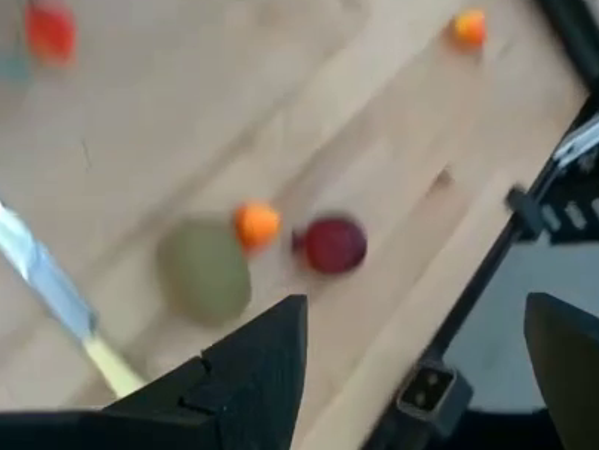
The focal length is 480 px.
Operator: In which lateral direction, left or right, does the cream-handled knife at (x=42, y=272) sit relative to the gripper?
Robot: My answer: left.
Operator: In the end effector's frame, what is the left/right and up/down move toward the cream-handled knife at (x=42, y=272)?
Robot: Go 0.196 meters left and 0.061 meters down.
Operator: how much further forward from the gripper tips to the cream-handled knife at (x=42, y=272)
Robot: Around 0.147 meters forward.
